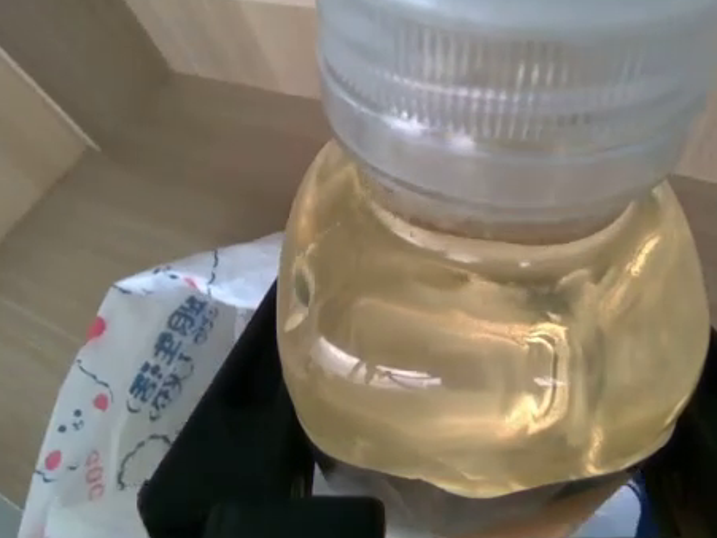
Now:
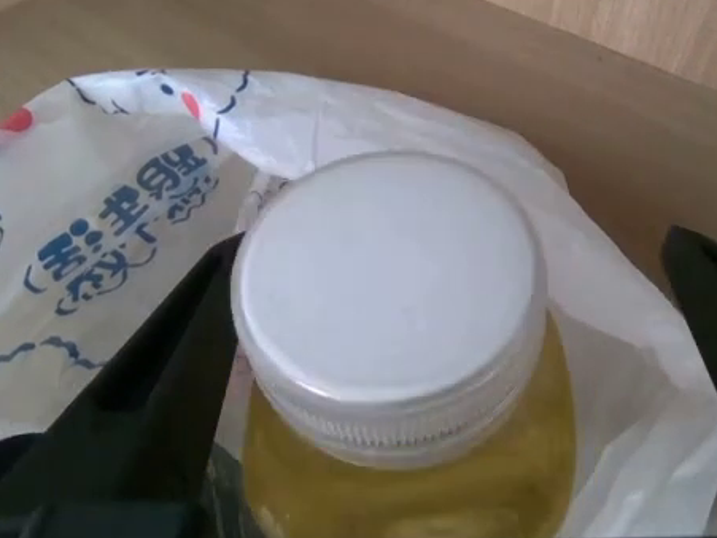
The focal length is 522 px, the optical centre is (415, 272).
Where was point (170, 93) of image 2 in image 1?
[176, 278]
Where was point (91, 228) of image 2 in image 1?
[151, 364]
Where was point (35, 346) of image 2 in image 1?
[145, 442]
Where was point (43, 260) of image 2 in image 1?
[133, 393]
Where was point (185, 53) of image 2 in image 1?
[162, 210]
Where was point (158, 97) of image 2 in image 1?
[169, 281]
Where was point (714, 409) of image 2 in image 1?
hidden
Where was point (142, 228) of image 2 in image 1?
[181, 355]
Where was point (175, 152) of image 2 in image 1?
[186, 302]
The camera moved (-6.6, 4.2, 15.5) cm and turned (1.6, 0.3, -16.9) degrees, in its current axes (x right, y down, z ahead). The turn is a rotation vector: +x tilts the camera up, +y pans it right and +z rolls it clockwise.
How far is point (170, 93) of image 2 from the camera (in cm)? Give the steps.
Same point in image 1: (176, 278)
Lens distortion: small
With the camera's turn undone = (176, 278) rotated by (-1.6, -0.3, 16.9) degrees = (179, 222)
Disparity in y = 222 - 93 = 129 px
Pixels from centre = 222 - 272 = -50 px
Depth = (focal length * move down - pixels from centre * move ahead) / disparity = (522 * 4.2 - (-50) * 15.5) / 129 = (2192.4 - (-775)) / 129 = 2967.4 / 129 = 23.0 cm
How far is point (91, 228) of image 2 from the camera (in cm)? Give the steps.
Same point in image 1: (151, 364)
Lens distortion: small
With the camera's turn undone = (151, 364) rotated by (-1.6, -0.3, 16.9) degrees = (129, 297)
Disparity in y = 297 - 228 = 69 px
Pixels from centre = 297 - 272 = 25 px
Depth = (focal length * move down - pixels from centre * move ahead) / disparity = (522 * 4.2 - 25 * 15.5) / 69 = (2192.4 - 387.5) / 69 = 1804.9 / 69 = 26.2 cm
